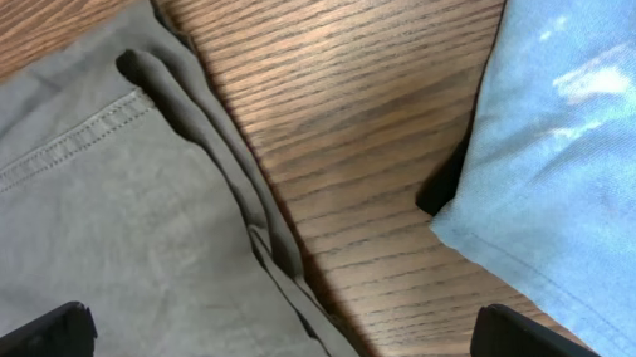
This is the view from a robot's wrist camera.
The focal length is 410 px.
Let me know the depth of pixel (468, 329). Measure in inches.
7.9 inches
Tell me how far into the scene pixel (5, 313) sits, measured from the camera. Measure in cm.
23.4 centimeters
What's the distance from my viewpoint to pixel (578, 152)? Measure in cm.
15.6 centimeters
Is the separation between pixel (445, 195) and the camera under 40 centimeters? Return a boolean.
true
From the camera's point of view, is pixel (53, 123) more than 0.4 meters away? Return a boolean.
false
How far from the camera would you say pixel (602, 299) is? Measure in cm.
18.2 centimeters
